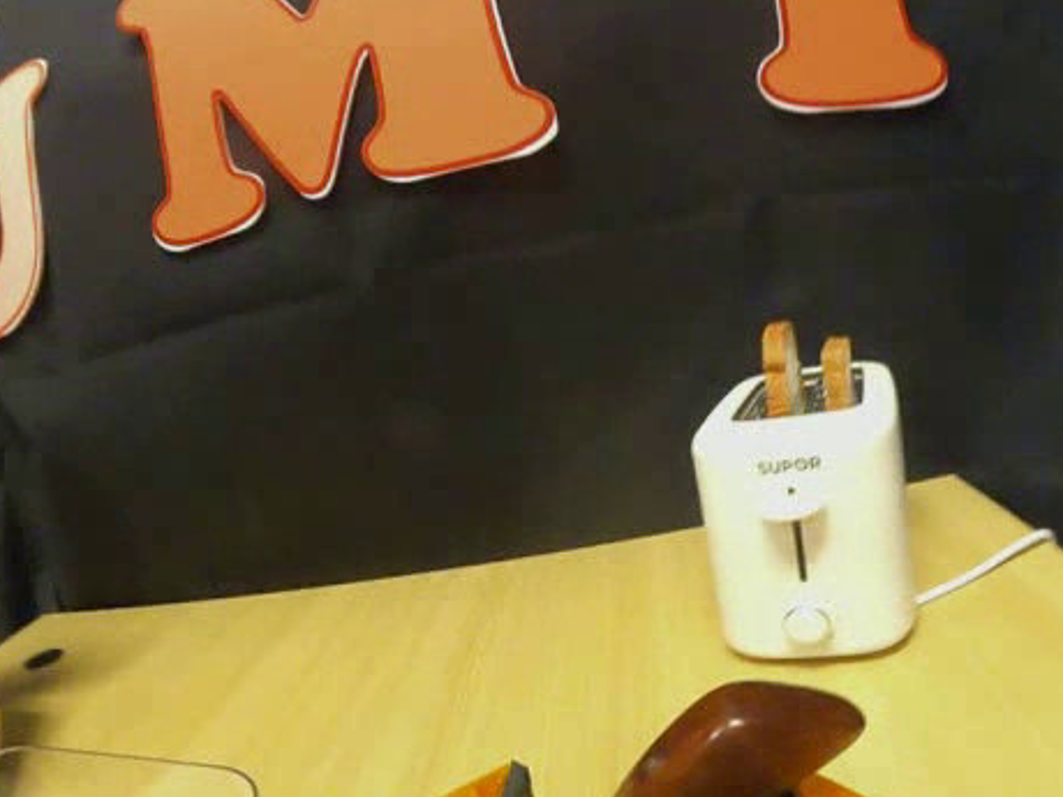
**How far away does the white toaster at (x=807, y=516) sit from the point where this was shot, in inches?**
15.5 inches.

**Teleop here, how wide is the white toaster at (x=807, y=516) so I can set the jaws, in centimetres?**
11.7 centimetres.

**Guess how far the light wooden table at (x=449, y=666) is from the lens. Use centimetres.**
50.4 centimetres.

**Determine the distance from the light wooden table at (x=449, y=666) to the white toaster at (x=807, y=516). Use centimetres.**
29.0 centimetres.

